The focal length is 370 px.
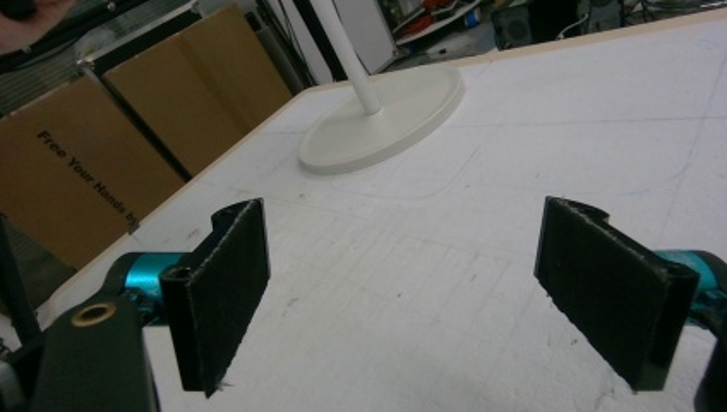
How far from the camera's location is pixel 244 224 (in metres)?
0.09

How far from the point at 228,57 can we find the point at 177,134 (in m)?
0.48

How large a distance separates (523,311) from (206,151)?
2.06 m

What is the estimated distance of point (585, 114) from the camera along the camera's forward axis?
0.27 metres

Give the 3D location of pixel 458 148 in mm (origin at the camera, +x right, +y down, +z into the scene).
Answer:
(80, -48, 313)

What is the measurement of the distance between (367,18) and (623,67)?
243.2cm

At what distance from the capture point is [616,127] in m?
0.24

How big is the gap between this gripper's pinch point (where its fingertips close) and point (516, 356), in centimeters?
9.8

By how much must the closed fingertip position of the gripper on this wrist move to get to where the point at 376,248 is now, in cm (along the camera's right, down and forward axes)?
(0.1, 2.4, 15.2)

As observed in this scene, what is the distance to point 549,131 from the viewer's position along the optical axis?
0.897ft

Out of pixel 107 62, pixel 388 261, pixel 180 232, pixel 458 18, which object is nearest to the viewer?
pixel 388 261

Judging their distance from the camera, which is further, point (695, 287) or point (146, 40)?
point (146, 40)

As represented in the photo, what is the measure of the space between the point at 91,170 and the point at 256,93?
2.895 feet

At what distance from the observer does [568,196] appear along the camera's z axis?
0.22 m

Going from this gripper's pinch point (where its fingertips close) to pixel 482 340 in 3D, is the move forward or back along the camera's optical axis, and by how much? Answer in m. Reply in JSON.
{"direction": "forward", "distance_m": 0.063}

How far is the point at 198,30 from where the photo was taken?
6.036ft

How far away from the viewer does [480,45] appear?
2270 millimetres

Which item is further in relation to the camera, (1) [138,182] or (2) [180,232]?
(1) [138,182]

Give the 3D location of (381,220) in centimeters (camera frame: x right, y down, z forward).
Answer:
(1.4, 1.2, 28.7)

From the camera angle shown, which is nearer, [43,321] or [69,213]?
[43,321]

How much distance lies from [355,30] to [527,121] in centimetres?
234.2

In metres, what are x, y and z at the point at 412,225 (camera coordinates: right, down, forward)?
(0.035, 0.014, 0.265)

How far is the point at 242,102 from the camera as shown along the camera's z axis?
203.7 cm

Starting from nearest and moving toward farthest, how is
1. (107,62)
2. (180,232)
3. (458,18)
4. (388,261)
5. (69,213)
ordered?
(388,261), (180,232), (69,213), (107,62), (458,18)

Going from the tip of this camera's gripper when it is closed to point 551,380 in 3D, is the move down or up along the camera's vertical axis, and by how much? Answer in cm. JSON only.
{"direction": "down", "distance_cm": 6.4}

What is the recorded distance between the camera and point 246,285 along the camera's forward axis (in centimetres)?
8.7

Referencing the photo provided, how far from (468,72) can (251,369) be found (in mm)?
369
